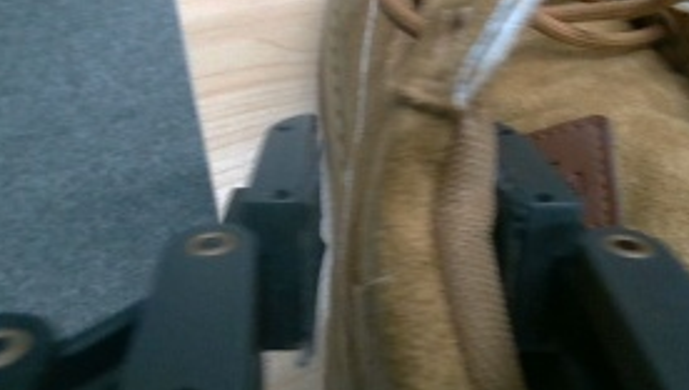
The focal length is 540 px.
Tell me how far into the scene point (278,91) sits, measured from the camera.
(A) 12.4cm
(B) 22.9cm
(B)
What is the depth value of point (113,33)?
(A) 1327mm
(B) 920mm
(B)
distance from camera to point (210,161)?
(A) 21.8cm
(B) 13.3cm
(A)
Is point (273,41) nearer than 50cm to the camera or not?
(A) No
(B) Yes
(B)
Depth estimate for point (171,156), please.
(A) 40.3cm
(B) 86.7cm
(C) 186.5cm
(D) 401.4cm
(B)
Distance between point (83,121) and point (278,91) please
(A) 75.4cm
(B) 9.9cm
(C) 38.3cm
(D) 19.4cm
(A)
